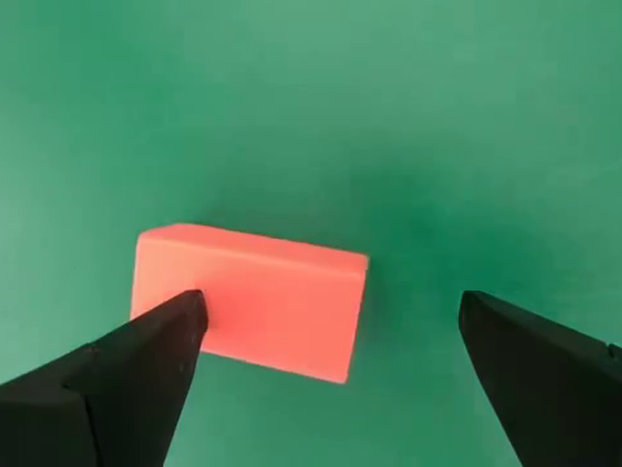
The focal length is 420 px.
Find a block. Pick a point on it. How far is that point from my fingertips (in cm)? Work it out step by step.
Where the fingertips would meet: pixel (329, 307), depth ≈ 10.9 cm
Block: pixel (280, 286), depth ≈ 10.5 cm
Ahead = object depth − fingertip depth = 10.5 − 10.9 = -0.4 cm
Right of the fingertips ≈ -1.3 cm
Down from the fingertips ≈ -0.6 cm
Straight-line distance = √(ahead² + right² + down²) = √((-0.4)² + (-1.3)² + (-0.6)²) = 1.5 cm
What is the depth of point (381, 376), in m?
0.130
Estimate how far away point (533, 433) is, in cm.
7.9
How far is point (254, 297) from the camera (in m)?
0.107
